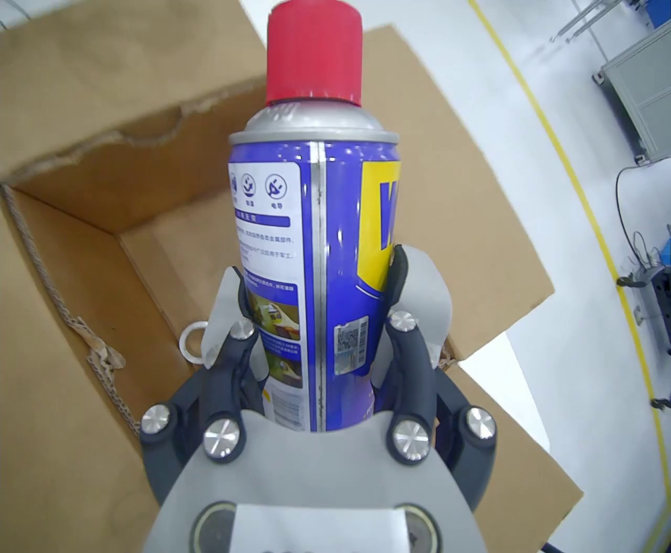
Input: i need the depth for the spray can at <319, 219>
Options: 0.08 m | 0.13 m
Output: 0.08 m
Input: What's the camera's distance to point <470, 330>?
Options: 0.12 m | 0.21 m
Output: 0.21 m
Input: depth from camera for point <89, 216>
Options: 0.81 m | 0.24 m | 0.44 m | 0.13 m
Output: 0.24 m
